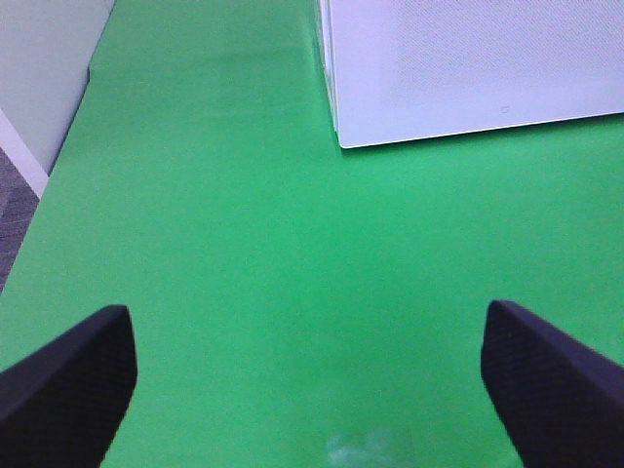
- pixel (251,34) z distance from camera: 29.7 inches.
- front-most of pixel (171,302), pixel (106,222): Pixel (171,302).
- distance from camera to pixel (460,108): 20.0 inches.
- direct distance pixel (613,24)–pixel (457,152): 7.1 inches.
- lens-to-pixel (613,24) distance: 17.9 inches.
